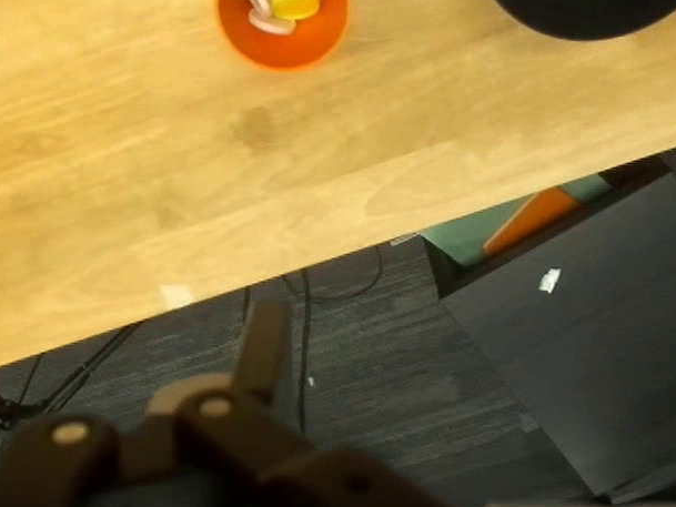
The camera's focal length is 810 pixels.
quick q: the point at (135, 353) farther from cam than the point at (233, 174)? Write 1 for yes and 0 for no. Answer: 1
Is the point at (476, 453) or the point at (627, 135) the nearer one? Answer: The point at (627, 135).
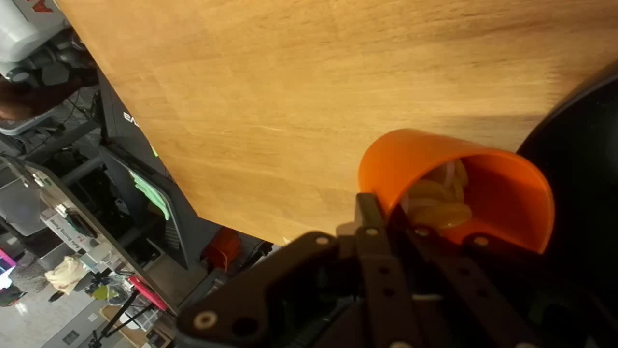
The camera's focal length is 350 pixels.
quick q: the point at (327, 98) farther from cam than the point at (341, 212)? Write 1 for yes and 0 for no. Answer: 0
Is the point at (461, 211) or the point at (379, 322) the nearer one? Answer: The point at (379, 322).
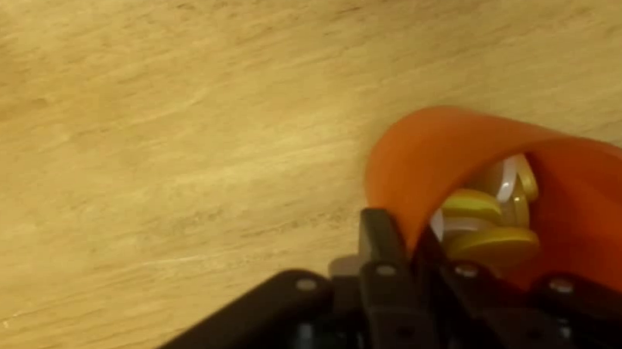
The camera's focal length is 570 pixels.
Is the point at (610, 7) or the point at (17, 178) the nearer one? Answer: The point at (610, 7).
